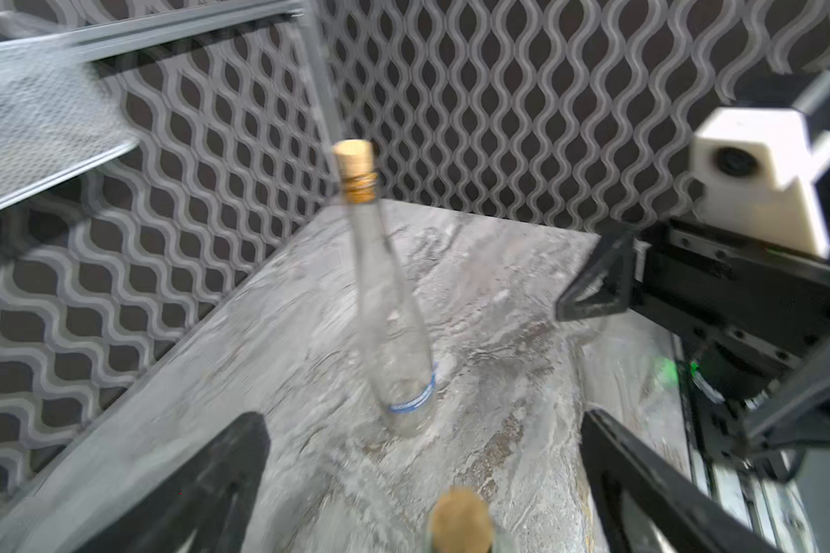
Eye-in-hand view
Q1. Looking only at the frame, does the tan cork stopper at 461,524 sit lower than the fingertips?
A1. Yes.

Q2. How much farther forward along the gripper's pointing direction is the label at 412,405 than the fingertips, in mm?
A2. 181 mm from the fingertips.

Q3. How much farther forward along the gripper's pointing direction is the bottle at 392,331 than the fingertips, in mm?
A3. 172 mm from the fingertips.

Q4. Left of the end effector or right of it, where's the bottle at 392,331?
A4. Hmm, left.

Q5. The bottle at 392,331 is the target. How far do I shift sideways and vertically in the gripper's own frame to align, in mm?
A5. Move 31 mm to the left and 113 mm down.

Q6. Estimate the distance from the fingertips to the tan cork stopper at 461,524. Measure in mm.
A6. Distance is 50 mm.

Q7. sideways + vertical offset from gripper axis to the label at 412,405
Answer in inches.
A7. To center the label at 412,405 on the tool axis, the gripper moves 0.6 in to the left and 8.5 in down.

